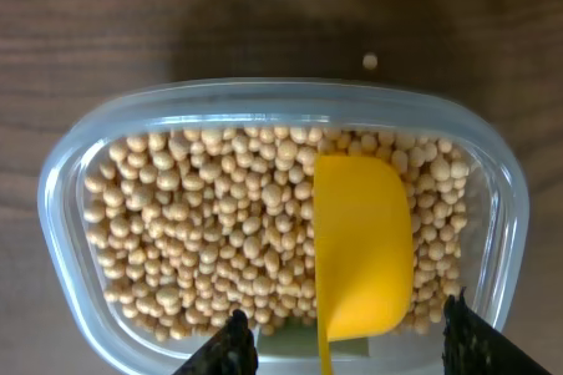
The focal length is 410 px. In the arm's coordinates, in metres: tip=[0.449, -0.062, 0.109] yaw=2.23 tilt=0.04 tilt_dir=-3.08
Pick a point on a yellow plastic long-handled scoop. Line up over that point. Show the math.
Yellow plastic long-handled scoop: at (361, 213)
Going straight down, the gripper lands at: (335, 263)
Offset right in the picture ≈ 0.009 m
Offset up in the picture ≈ 0.013 m
Picture right, in the arm's axes = (cos(yaw), sin(yaw)) = (cos(2.23), sin(2.23)) = (-0.612, 0.790)
Picture up, in the arm's axes = (-sin(yaw), cos(yaw)) = (-0.790, -0.612)
Move = offset right · picture right + offset up · picture up = 0.009 · (-0.612, 0.790) + 0.013 · (-0.790, -0.612) = (-0.016, -0.001) m
Target = tip + move = (0.449, -0.062) + (-0.016, -0.001) = (0.433, -0.063) m
Length of the move = √((-0.016)² + (-0.001)²) = 0.016 m
Lined up already (within 0.02 m)? 0.016 < 0.02, so yes
